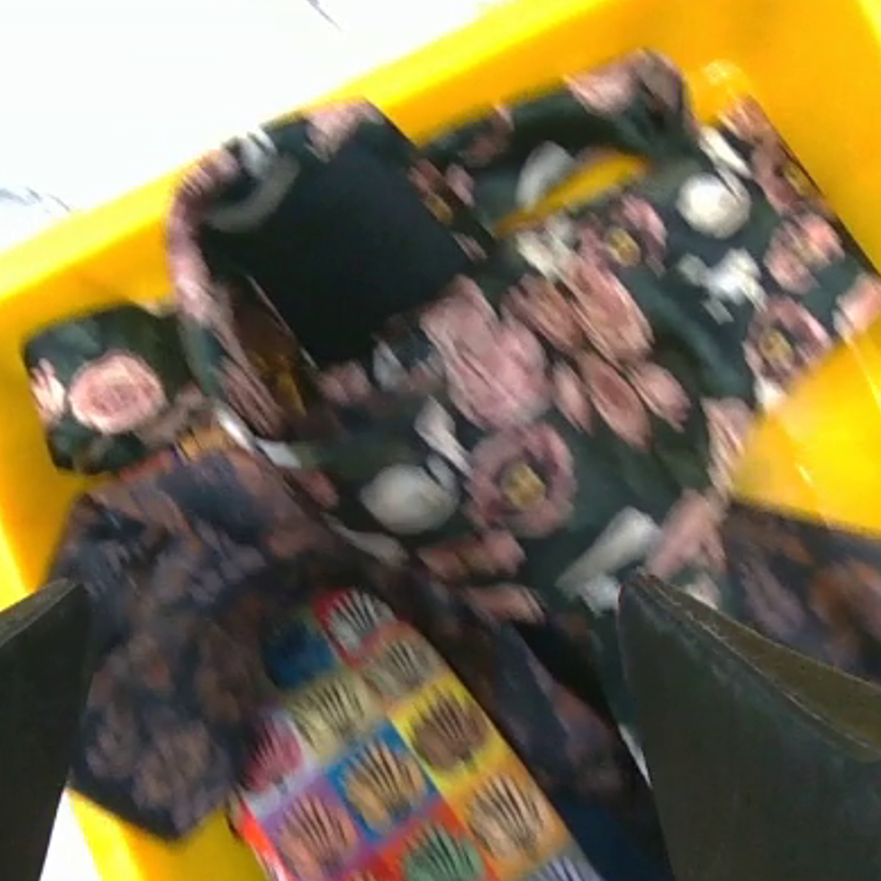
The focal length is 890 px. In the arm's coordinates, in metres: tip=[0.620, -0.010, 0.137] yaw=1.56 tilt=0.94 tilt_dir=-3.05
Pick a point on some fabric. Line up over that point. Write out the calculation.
Fabric: pixel (515, 408)
Spot straight below the gripper: (405, 578)
Gap right in the image ≈ 0.028 m
Gap up in the image ≈ 0.037 m
Image right, in the arm's axes = (cos(yaw), sin(yaw)) = (cos(1.56), sin(1.56)) = (0.011, 1.000)
Image up, in the arm's axes = (-sin(yaw), cos(yaw)) = (-1.000, 0.011)
Move = gap right · image right + gap up · image up = 0.028 · (0.011, 1.000) + 0.037 · (-1.000, 0.011) = (-0.037, 0.028) m
New position = tip + move = (0.620, -0.010) + (-0.037, 0.028) = (0.583, 0.018) m
Distance to move = √((-0.037)² + 0.028²) = 0.046 m
Lined up to begin with (within 0.02 m)? 0.046 ≥ 0.02, so no
